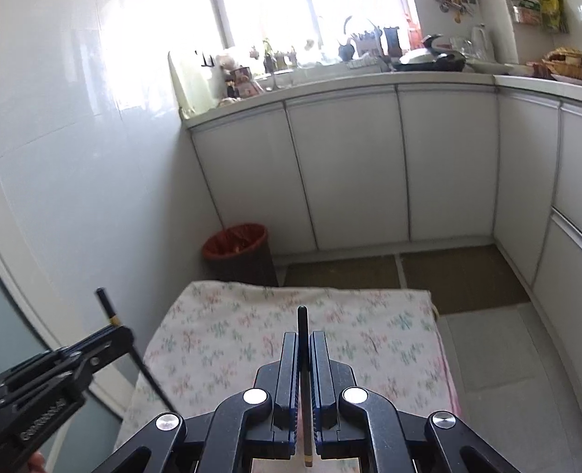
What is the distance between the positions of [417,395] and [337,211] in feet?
2.707

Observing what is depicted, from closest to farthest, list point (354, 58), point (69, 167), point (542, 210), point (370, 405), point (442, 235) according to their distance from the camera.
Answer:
point (370, 405)
point (69, 167)
point (542, 210)
point (442, 235)
point (354, 58)

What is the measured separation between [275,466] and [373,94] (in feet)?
3.413

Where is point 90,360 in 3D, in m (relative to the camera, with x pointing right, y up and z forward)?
(-0.109, -0.062, 0.114)

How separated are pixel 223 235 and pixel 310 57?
3.477 feet

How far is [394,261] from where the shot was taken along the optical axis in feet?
3.859

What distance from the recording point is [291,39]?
130.5 cm

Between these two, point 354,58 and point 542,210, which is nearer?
point 542,210

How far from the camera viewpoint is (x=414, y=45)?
3.735 feet

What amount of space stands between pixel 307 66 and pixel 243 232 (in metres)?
0.940

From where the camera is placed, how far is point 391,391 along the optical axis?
38.8cm

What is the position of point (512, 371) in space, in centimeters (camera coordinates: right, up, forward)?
(65.1, -37.7, 57.4)

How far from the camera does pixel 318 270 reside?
1249 millimetres

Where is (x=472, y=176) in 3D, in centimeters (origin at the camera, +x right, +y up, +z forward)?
(69.5, 25.4, 92.9)

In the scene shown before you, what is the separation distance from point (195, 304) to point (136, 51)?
85.4 cm

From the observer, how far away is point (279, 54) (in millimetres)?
1333

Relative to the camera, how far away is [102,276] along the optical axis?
584 millimetres

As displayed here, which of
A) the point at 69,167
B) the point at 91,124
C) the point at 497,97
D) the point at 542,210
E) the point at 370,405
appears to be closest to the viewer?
the point at 370,405

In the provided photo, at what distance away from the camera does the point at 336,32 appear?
1.243m

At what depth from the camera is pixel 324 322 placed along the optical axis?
0.557 meters

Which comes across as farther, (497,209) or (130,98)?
(497,209)

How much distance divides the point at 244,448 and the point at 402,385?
16.80 inches

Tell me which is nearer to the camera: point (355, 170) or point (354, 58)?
point (355, 170)
